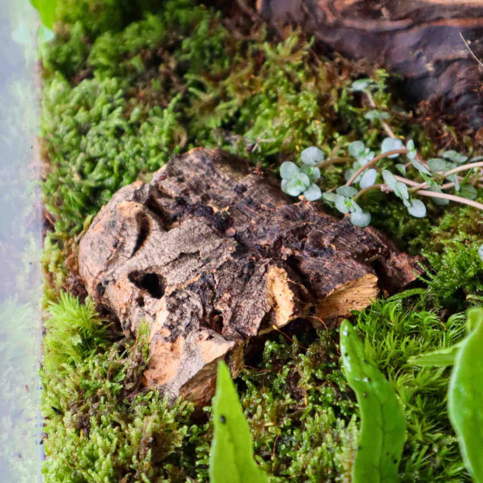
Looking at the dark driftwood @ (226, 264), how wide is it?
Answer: 7.6 cm.
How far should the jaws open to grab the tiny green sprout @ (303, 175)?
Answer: 1.7 cm.
